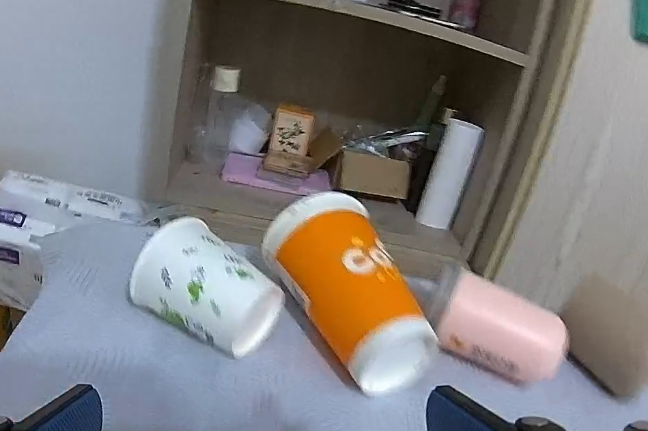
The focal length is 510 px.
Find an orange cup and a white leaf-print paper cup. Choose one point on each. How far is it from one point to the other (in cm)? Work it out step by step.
Orange cup: pixel (322, 245), depth: about 35.0 cm
White leaf-print paper cup: pixel (190, 276), depth: about 31.1 cm
Gap in the image plane: about 8.8 cm
Depth gap = 35.0 - 31.1 = 3.9 cm
Total distance = sqrt(gap in the image plane^2 + depth gap^2) = sqrt(8.8^2 + 3.9^2) = 9.6 cm
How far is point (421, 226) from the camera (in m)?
0.795
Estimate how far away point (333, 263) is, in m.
0.339
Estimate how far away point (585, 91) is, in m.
0.543
